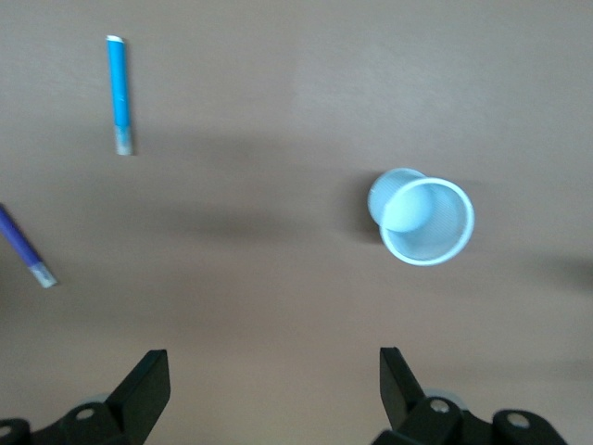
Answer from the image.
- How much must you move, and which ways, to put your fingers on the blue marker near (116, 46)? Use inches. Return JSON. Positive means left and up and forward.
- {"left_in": 7.5, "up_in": 9.0, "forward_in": 10.4}
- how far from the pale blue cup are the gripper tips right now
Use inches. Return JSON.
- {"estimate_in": 13.1}
